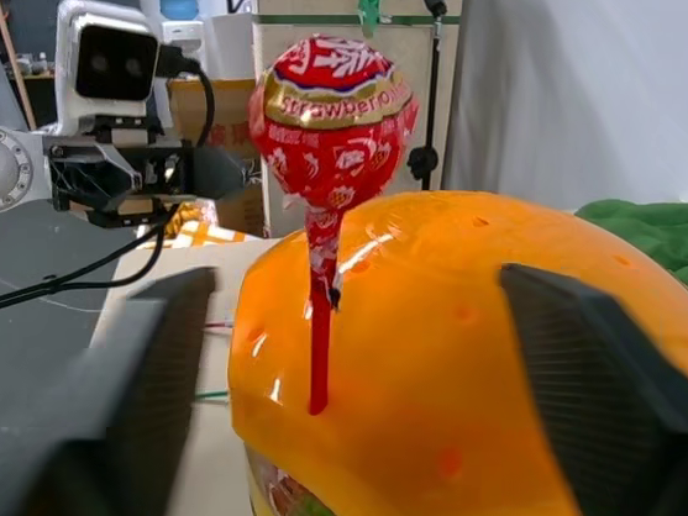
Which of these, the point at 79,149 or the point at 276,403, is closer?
the point at 276,403

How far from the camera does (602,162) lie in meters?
0.93

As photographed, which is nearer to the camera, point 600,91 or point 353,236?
point 353,236

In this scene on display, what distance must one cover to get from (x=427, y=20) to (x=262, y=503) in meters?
1.07

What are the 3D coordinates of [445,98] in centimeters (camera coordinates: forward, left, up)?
(114.4, -23.8, 37.8)

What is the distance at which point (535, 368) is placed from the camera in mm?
89

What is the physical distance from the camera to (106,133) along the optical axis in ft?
0.85

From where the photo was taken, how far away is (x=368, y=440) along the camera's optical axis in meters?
0.12

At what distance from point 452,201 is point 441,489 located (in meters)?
0.10

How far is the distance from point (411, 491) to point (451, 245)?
0.07m

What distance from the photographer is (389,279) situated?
141 mm

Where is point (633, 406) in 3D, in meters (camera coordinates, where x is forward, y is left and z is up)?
(0.064, -0.038, -0.020)

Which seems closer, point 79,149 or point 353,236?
point 353,236

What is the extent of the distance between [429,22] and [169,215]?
3.016 ft

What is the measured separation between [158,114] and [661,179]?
2.662 feet

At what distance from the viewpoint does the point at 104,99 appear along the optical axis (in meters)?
0.26

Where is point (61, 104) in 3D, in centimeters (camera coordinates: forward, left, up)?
(25.9, 15.4, 8.4)

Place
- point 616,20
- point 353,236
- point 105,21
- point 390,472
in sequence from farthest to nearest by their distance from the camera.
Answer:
point 616,20
point 105,21
point 353,236
point 390,472

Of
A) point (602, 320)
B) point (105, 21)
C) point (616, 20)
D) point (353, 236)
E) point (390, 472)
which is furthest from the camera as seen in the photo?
point (616, 20)

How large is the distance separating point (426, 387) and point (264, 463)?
0.05 meters

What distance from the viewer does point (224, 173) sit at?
0.863 feet

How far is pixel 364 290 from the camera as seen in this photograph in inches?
5.52

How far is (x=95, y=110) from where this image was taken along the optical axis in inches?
10.36
